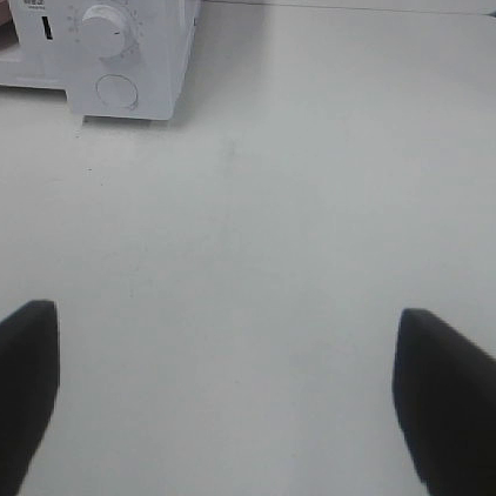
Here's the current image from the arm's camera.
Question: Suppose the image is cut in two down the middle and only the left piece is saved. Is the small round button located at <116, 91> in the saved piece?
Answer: Yes.

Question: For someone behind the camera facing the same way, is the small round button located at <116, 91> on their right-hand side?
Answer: No.

